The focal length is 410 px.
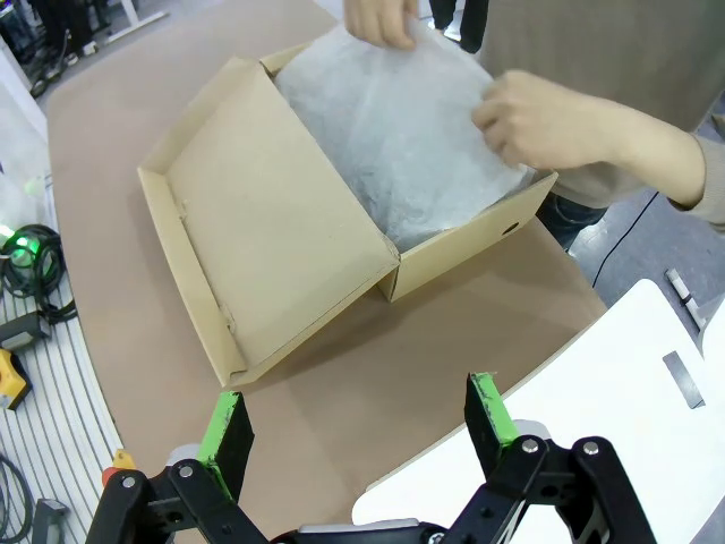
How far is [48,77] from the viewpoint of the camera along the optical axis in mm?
2214

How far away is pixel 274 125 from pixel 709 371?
0.512 m

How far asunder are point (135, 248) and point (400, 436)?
1.464 ft

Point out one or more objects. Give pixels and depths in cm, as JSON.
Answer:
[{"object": "box", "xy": [272, 227], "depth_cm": 43.2}]

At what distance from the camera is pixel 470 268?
0.464m

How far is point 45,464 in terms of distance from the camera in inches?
20.73

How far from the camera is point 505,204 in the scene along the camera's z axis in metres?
0.375

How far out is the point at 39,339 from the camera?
24.34 inches

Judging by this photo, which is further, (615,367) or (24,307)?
(24,307)

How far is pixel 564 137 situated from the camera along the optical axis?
0.277m

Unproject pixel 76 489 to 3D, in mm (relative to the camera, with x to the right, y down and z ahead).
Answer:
(-460, 335, 509)

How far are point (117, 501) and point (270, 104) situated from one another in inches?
17.14

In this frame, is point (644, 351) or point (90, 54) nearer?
point (644, 351)

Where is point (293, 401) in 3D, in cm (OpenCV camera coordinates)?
(-6.6, 12.3, 42.1)

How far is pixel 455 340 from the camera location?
429 mm

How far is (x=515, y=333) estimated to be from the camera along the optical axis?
0.427 metres

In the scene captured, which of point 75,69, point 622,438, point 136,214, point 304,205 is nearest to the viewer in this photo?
point 622,438

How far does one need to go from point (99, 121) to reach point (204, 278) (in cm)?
48.3
